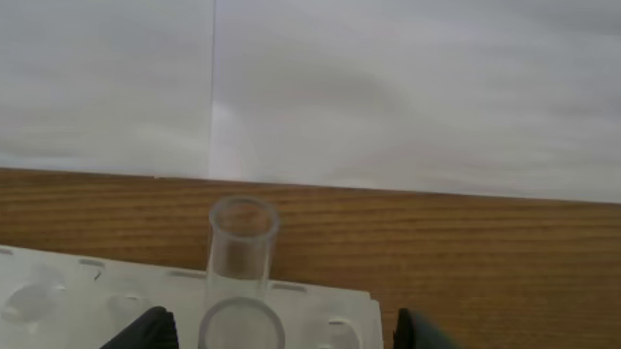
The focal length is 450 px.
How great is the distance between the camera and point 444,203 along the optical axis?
0.329 meters

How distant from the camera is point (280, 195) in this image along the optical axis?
12.07 inches

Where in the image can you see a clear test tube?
(242,255)

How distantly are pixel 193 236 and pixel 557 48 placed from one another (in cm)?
23.9

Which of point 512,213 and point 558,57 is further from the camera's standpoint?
point 512,213

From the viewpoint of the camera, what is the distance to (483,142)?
1.018 feet

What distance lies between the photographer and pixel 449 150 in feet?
1.023

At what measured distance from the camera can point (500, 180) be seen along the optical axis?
0.336 m

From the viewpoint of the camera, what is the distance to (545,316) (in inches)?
10.56

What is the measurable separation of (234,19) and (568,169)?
259mm

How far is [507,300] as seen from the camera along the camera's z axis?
273 mm

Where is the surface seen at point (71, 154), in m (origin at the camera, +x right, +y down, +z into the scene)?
(-0.156, -0.013, 0.283)

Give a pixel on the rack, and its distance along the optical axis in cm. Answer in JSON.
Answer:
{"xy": [11, 323], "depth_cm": 12.0}

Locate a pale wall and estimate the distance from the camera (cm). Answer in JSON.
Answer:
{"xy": [285, 59], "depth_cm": 25.5}

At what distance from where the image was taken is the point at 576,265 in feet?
0.999

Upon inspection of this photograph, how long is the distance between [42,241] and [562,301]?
313 millimetres

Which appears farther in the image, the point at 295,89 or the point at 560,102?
the point at 560,102

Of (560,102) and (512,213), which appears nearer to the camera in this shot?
(560,102)

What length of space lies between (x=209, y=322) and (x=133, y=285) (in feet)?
0.089

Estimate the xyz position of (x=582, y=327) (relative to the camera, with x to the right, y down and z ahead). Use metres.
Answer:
(0.159, 0.091, 0.267)
